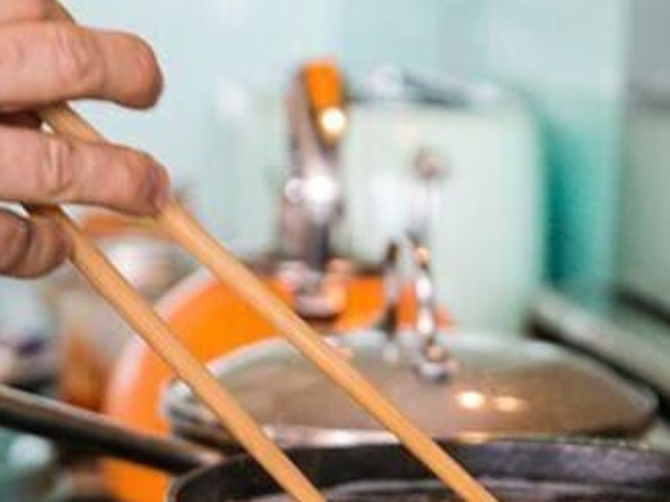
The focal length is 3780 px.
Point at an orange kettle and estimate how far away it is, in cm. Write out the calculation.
Position in the image: (283, 269)
Opposite edges: (111, 494), (341, 80)
Size in pixels = √((341 - 111)² + (494 - 80)²) = 474 px
Actual size ≈ 24.2 cm
Depth = focal length × actual size / size in pixels = 3780 × 24.2 / 474 = 193.0 cm
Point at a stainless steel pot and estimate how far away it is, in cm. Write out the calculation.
Position in the image: (421, 384)
Opposite edges: (166, 392), (650, 392)
Size in pixels = 650 - 166 = 484 px
Actual size ≈ 21.5 cm
Depth = focal length × actual size / size in pixels = 3780 × 21.5 / 484 = 167.9 cm
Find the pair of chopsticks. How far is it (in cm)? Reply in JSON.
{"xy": [166, 222], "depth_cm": 138.2}
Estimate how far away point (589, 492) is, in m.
1.514
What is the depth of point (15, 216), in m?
1.353
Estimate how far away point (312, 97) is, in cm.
191.3
